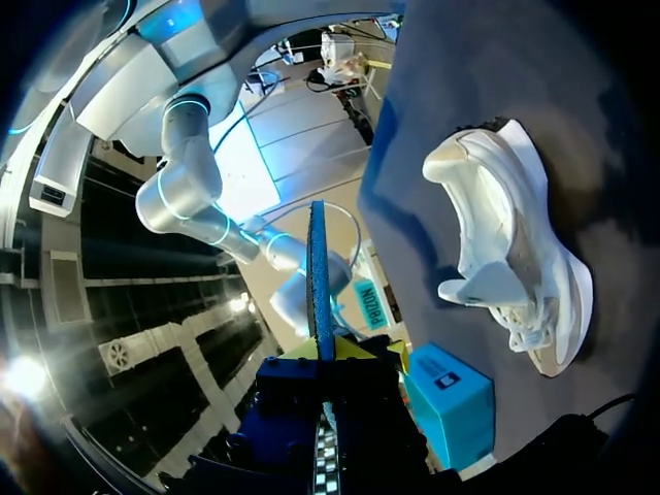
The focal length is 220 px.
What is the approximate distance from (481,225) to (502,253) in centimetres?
4.3

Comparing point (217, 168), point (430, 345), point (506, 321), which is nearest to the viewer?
point (506, 321)

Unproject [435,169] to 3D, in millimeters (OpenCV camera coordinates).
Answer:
(95, -73, 165)

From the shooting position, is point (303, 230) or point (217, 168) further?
point (303, 230)

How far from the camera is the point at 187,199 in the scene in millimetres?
323

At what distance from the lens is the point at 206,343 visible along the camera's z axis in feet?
14.697

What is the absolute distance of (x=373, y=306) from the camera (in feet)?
5.734

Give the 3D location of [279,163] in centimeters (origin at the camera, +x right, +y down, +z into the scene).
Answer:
(-52.8, -97.8, 220.7)

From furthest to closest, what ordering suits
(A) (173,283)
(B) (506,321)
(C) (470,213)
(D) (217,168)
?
(A) (173,283) → (D) (217,168) → (C) (470,213) → (B) (506,321)

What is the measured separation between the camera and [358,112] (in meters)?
2.166

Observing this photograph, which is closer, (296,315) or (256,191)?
(296,315)

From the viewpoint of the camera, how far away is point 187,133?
0.326 metres

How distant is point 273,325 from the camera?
2.294 m

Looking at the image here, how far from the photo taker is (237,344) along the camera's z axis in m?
5.573

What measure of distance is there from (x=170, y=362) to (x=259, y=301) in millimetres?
3106

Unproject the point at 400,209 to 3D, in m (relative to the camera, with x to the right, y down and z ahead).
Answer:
(0.194, -0.115, 0.555)

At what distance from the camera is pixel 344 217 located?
2.210 meters

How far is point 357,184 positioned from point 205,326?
5012 mm

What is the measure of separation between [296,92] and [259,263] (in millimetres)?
2148

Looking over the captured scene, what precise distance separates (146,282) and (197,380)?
7.909ft

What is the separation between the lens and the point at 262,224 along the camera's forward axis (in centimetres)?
58.8

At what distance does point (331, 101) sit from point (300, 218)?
155.4 centimetres

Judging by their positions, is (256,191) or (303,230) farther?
(303,230)
